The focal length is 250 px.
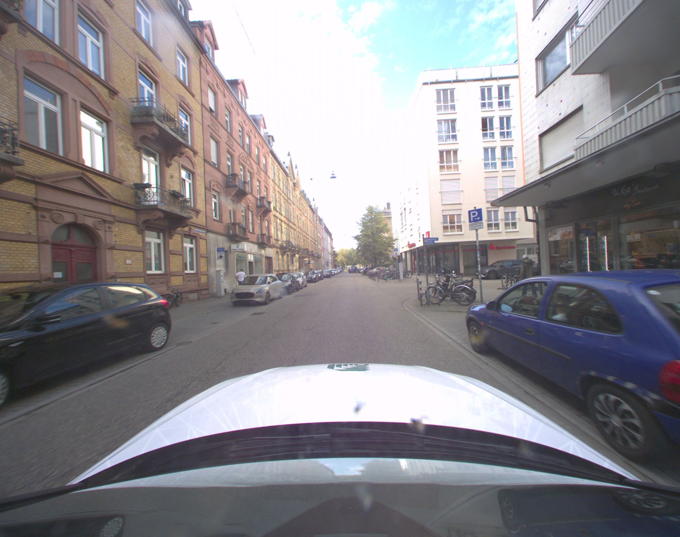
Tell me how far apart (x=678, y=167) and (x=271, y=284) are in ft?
45.8

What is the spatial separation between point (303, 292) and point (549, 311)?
1618 centimetres

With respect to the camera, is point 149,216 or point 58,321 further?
point 149,216

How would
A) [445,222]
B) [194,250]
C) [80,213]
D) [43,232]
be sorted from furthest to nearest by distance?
[445,222] > [194,250] > [80,213] > [43,232]

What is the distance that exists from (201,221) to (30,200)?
824 cm

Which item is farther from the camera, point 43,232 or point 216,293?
point 216,293

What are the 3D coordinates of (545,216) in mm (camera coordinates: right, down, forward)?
(7661, -1883, 9691)

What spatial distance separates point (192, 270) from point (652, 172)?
18634 mm

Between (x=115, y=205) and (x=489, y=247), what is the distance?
28019 millimetres

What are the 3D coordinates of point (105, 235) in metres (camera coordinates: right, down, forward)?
(-8.69, -1.12, 9.23)

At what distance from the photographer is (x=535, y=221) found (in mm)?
10026

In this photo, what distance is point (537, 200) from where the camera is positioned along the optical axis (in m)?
9.06

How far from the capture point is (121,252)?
9914 millimetres

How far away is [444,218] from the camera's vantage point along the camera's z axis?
2324cm

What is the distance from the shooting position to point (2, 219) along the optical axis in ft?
21.5

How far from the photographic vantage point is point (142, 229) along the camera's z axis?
425 inches

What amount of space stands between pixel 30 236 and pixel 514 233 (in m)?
28.9

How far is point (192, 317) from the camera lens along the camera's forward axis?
32.1 ft

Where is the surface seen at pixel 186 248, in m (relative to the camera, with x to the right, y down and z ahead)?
(-9.55, -1.11, 15.34)

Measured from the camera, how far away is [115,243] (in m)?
9.65

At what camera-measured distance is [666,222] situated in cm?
958

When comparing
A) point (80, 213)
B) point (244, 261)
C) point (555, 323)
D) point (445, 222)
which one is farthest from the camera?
point (445, 222)

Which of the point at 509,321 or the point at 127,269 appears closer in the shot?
the point at 509,321
